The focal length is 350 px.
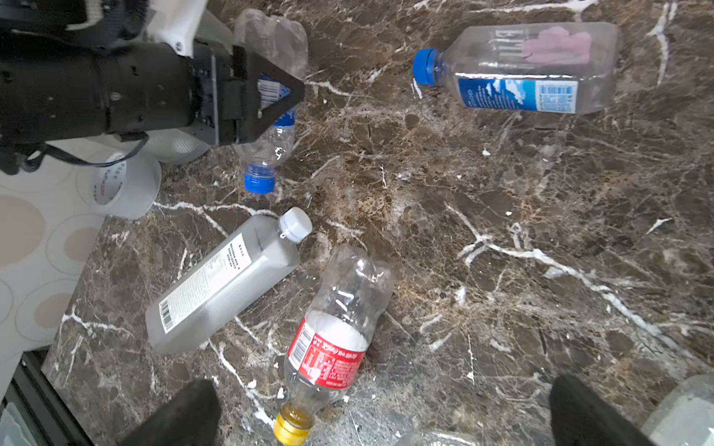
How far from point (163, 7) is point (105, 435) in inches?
19.55

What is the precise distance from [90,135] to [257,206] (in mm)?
217

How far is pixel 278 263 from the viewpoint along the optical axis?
0.351m

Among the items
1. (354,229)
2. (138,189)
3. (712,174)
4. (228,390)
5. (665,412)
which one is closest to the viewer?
(665,412)

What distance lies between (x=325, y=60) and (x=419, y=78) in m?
0.161

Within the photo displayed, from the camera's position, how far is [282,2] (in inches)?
19.39

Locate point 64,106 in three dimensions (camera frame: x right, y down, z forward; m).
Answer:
(-0.163, -0.062, 0.203)

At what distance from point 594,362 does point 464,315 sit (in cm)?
9.5

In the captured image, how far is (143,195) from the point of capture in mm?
527

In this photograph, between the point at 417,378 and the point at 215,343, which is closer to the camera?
the point at 417,378

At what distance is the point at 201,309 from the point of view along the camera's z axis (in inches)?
14.39

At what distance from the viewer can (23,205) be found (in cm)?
56.6

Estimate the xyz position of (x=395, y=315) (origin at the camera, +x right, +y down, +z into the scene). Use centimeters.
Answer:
(3.6, 7.8, 31.8)

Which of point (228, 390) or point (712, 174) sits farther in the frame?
point (228, 390)

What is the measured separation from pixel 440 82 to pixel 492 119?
0.059 m

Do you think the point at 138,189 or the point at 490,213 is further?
the point at 138,189

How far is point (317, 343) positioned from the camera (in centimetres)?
28.3

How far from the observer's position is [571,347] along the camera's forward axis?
245 millimetres

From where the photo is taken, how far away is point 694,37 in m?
0.238

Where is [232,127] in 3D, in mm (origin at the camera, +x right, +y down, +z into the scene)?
(-92, -67, 262)

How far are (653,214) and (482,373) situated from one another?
0.169m

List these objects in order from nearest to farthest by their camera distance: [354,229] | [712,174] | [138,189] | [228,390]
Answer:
[712,174] < [354,229] < [228,390] < [138,189]

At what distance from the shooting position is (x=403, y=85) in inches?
14.26
